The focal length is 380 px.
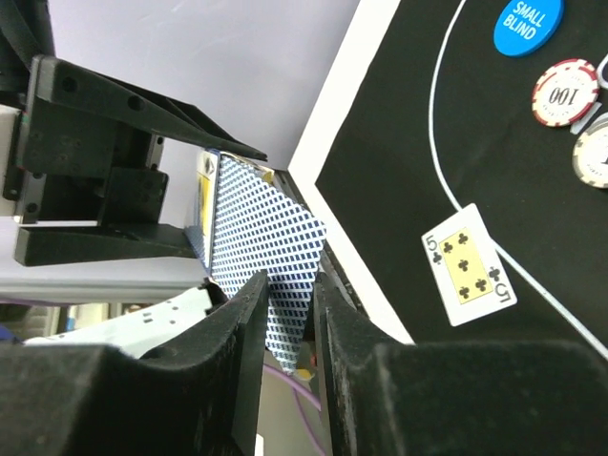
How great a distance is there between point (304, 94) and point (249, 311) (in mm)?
551

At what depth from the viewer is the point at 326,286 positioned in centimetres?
12.6

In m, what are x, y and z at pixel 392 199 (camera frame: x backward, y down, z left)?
(-0.398, -0.030, -0.094)

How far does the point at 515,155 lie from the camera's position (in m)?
0.282

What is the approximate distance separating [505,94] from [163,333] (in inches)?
14.53

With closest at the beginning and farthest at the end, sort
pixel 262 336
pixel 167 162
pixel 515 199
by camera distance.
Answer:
pixel 262 336, pixel 515 199, pixel 167 162

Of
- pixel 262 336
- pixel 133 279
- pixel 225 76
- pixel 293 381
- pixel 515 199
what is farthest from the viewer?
pixel 133 279

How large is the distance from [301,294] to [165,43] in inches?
18.61

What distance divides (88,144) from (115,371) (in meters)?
0.221

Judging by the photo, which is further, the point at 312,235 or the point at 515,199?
the point at 515,199

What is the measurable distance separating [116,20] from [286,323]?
47.7cm

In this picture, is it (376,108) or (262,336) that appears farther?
(376,108)

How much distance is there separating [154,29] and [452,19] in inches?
14.09

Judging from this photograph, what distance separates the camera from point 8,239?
0.592 meters

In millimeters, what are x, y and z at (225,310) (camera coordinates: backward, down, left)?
(-103, 23, 22)

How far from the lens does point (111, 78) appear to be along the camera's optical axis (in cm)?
20.6

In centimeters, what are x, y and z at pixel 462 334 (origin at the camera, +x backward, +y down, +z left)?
(-30.8, 8.8, -13.1)

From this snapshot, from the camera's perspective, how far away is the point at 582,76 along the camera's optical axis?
9.51 inches

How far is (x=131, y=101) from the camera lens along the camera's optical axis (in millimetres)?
209

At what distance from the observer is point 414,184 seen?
37.2cm

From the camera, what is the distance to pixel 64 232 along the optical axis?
0.210 metres

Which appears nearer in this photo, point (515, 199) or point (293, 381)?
point (515, 199)

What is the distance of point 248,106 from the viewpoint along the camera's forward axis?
0.583 meters
